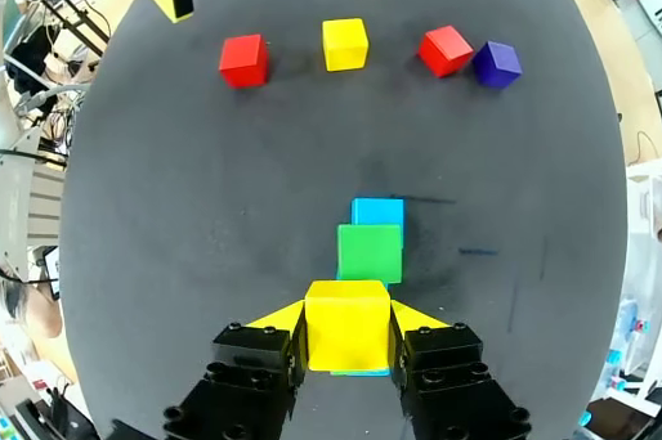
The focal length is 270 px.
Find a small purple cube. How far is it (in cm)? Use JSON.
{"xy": [496, 63], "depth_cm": 18.1}
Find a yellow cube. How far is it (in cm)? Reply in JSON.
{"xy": [344, 40], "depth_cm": 17.0}
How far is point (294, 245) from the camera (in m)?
0.184
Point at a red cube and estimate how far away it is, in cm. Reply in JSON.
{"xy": [444, 50], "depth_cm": 17.8}
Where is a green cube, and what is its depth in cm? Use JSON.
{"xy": [367, 247], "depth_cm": 13.0}
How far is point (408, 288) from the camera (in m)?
0.188
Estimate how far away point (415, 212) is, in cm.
19.4
